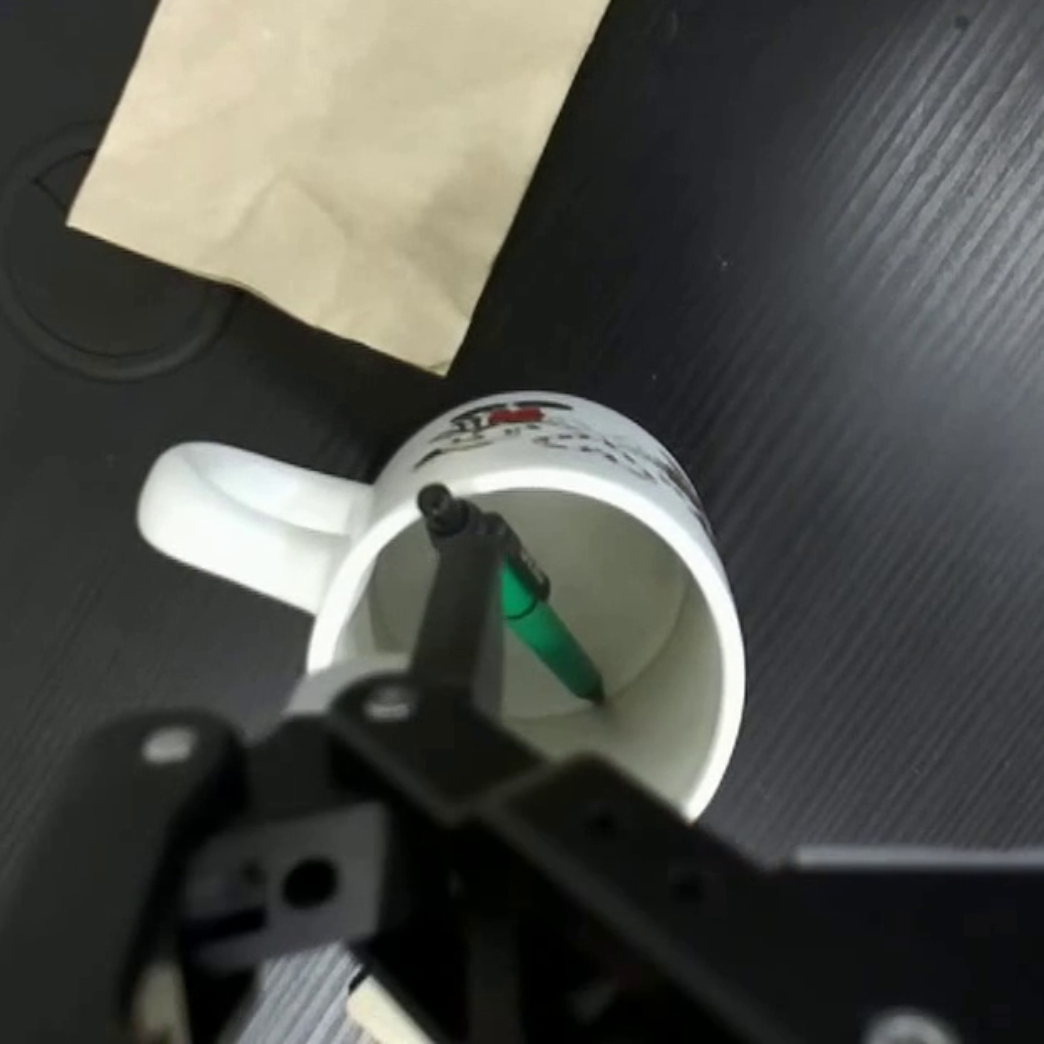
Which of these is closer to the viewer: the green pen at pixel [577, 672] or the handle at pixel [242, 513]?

the handle

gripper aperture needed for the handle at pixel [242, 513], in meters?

approximately 0.045 m

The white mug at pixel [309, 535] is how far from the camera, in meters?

approximately 0.253 m

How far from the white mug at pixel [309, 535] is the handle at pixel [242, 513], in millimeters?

approximately 15 mm

